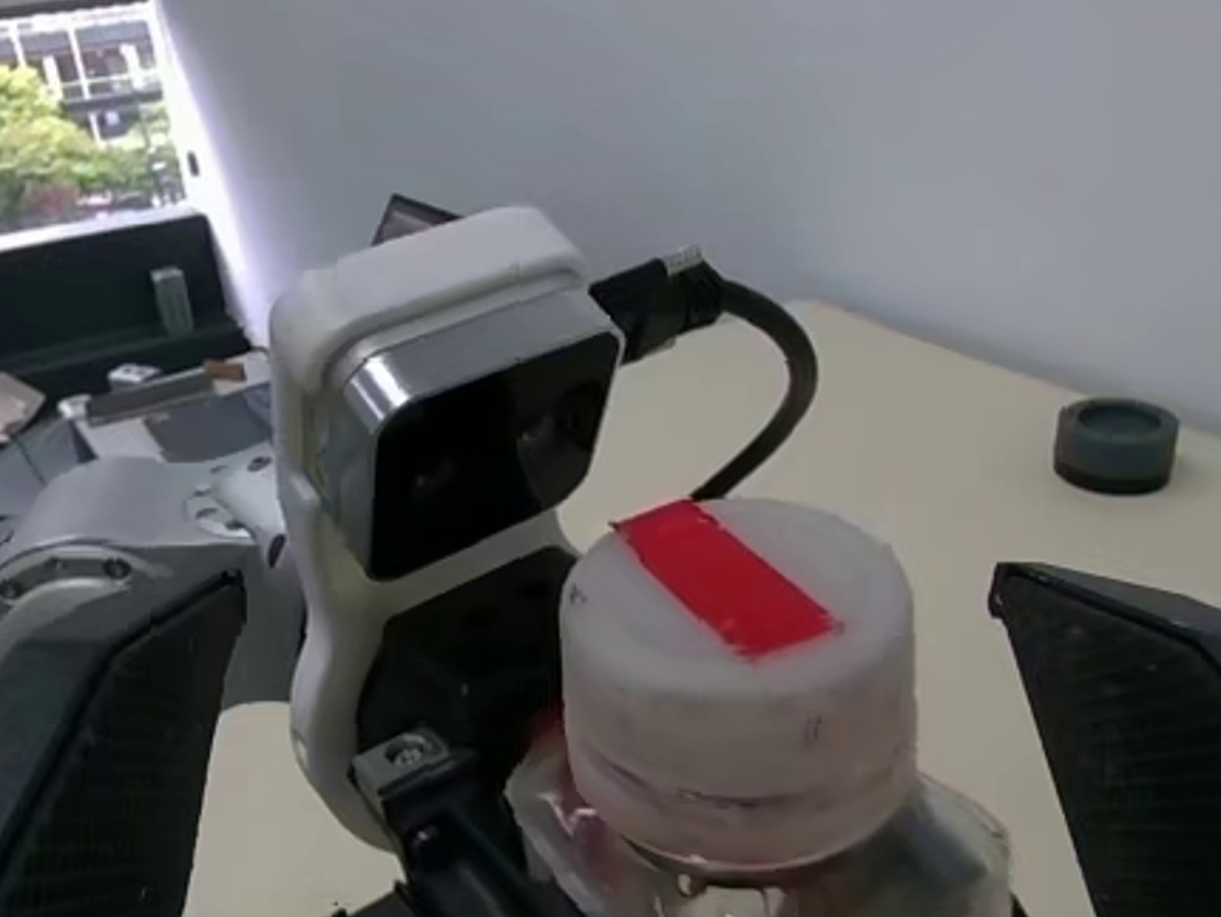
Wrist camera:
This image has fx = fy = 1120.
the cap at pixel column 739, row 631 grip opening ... 3.4cm
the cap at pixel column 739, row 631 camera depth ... 10.7cm
